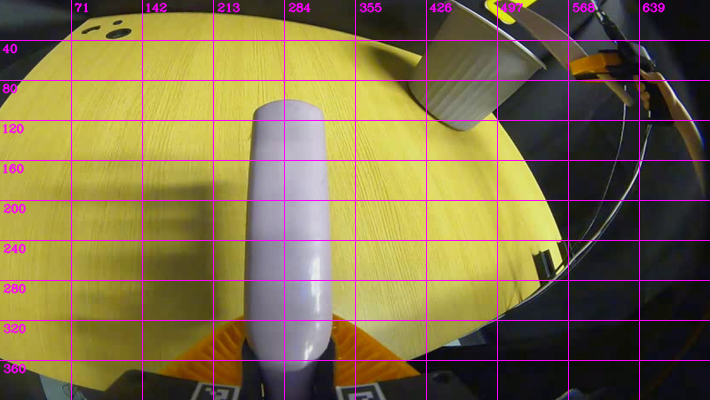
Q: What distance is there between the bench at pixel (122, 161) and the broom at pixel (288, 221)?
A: 243 millimetres
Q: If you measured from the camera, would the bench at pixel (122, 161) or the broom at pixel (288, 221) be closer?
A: the broom
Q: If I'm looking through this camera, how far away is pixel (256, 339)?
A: 93 millimetres
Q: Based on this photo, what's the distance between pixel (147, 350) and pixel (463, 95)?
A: 568 millimetres
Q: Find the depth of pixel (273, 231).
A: 108 millimetres
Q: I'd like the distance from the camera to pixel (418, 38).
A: 599 millimetres
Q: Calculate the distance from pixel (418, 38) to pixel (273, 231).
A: 725 millimetres
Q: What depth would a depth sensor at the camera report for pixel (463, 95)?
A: 421 millimetres
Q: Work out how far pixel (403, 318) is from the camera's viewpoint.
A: 276 millimetres
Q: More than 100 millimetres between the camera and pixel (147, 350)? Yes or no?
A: yes
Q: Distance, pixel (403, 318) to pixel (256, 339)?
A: 221 millimetres
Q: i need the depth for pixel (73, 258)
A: 146 millimetres
